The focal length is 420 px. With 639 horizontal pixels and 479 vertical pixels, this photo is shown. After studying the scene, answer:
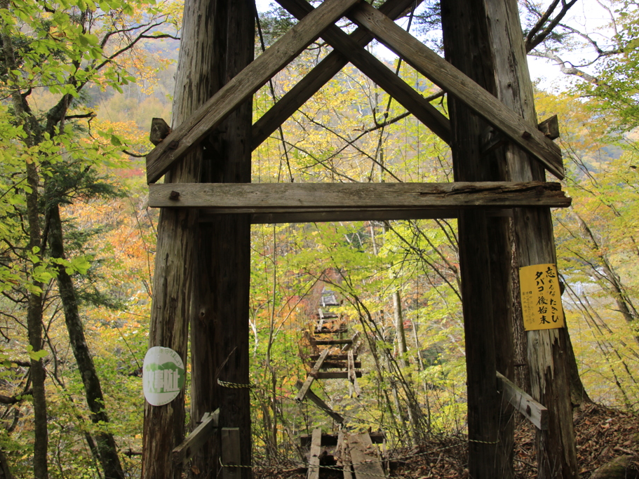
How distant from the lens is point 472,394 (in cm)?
330

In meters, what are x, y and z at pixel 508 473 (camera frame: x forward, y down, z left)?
(3.17, 1.80, -1.46)

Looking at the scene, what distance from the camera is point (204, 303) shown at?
326 cm

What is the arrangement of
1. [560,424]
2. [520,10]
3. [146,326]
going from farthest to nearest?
[146,326], [520,10], [560,424]

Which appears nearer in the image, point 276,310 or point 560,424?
point 560,424

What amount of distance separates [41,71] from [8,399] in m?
3.93

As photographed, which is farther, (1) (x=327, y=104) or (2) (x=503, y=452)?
(1) (x=327, y=104)

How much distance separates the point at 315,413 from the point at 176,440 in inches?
376

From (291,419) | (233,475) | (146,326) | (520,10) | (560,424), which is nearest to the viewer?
(560,424)

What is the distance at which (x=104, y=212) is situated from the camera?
460 inches

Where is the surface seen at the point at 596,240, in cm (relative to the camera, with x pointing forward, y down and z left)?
(876, 3, -594)

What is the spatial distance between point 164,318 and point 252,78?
151cm

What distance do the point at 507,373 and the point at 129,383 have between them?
7018mm

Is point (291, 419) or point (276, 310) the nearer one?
point (276, 310)

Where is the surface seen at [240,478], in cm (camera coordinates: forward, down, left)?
(318, 181, 59)

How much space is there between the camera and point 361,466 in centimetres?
423

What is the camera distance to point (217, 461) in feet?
10.5

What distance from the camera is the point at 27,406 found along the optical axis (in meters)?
8.58

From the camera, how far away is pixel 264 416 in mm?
4585

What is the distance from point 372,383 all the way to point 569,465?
26.5 ft

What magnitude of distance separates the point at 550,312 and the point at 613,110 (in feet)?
15.2

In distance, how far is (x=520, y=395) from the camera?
2.80 meters

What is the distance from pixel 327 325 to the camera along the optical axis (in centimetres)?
1004
